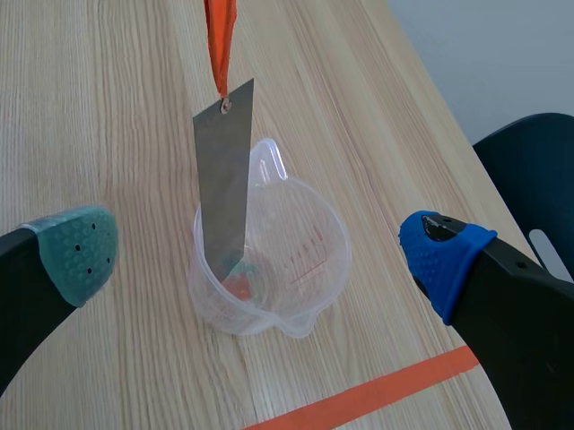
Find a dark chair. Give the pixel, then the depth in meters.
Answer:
[529,171], 0.551 meters

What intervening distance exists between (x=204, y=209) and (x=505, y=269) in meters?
0.139

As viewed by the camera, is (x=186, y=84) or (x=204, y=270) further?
(x=186, y=84)

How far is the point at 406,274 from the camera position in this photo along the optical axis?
0.338 metres

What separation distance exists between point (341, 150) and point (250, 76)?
5.03 inches

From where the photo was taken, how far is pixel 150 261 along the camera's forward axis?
24.9 cm

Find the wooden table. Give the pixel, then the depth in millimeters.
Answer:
(108, 107), 294 millimeters

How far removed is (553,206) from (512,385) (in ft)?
1.896

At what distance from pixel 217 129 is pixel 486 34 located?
884mm

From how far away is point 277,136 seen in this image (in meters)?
0.356

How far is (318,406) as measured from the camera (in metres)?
0.247

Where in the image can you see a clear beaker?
(300, 270)

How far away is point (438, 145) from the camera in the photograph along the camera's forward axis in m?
0.467

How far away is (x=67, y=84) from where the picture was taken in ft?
0.945

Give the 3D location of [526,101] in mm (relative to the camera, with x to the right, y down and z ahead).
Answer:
(555, -266, 823)

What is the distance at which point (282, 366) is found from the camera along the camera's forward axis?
0.822 ft

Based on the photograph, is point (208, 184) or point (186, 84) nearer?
point (208, 184)

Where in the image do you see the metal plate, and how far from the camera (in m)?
(225,179), 0.186 m

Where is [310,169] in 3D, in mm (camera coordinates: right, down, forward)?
(18, -43, 353)

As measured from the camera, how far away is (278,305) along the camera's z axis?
0.888ft

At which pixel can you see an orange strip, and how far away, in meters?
[217, 40], 0.128 meters

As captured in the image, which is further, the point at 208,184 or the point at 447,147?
the point at 447,147
